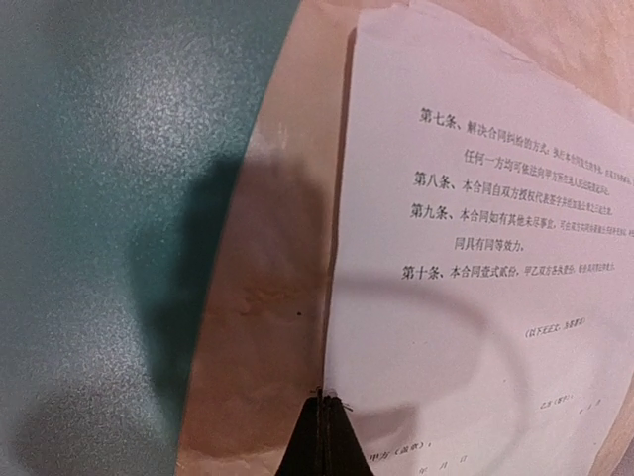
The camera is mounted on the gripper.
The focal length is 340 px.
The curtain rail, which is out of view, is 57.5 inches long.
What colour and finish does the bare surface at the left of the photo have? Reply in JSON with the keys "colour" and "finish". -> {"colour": "teal", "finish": "slightly shiny"}
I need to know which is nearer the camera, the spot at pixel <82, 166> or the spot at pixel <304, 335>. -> spot at pixel <82, 166>
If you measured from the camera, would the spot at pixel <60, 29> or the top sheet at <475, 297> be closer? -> spot at pixel <60, 29>
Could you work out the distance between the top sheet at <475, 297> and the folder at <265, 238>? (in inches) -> 2.8
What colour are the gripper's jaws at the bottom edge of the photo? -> Black
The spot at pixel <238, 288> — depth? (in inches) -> 3.4
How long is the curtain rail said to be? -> The curtain rail is said to be 57.5 inches long.
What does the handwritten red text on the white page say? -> The text on the white page is not handwritten in red; it is printed in dark ink.
